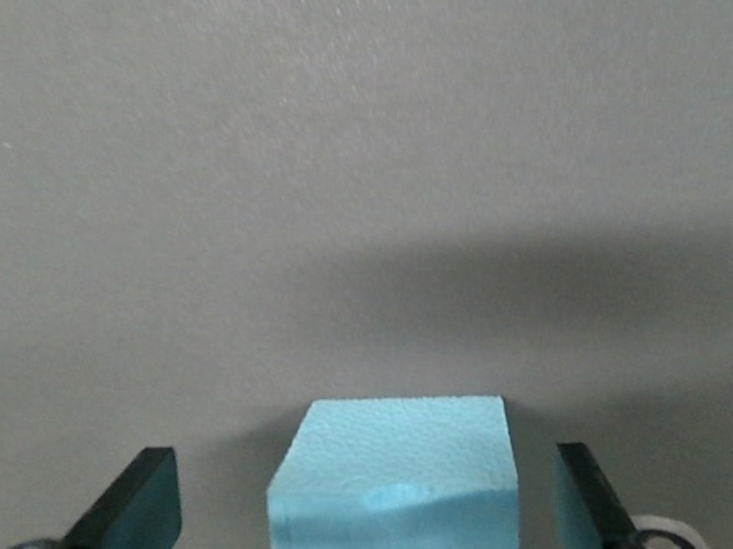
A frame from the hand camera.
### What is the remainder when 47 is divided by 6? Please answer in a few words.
The remainder is 5

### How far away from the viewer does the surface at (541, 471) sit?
7.8 inches.

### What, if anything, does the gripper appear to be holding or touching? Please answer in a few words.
Nothing

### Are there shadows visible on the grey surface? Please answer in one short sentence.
Yes, there are shadows on the grey surface.

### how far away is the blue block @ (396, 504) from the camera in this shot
5.4 inches.

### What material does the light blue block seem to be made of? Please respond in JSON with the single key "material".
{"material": "foam"}

